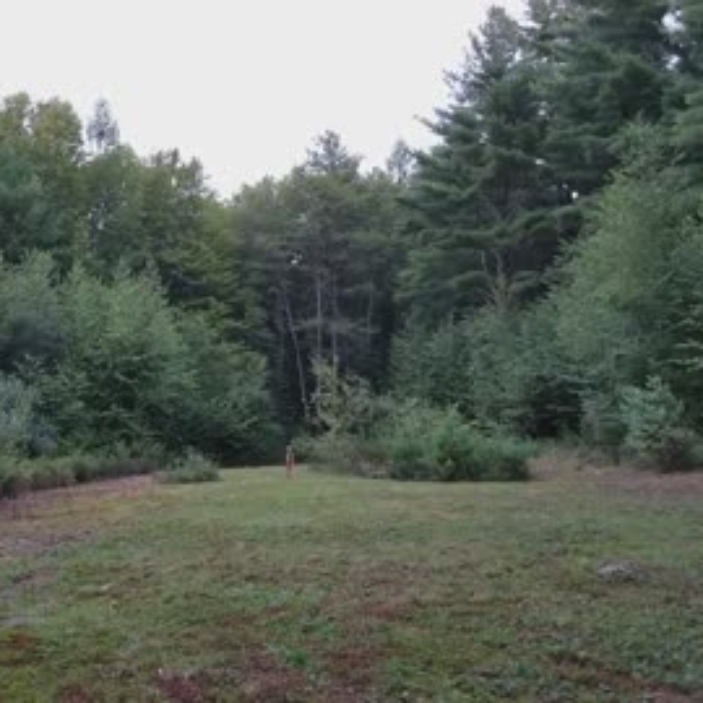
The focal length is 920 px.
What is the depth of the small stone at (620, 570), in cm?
582.4
